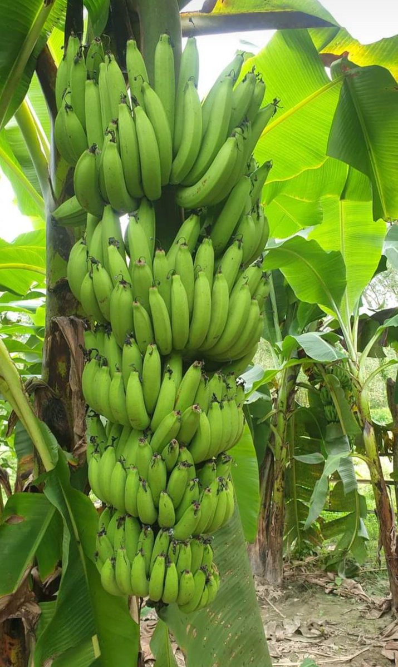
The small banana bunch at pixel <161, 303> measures 0.34 m across.
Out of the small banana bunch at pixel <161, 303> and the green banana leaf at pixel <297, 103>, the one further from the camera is the green banana leaf.
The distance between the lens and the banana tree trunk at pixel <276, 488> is 4.07 m.
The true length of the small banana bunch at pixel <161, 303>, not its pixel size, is 1.03 m.
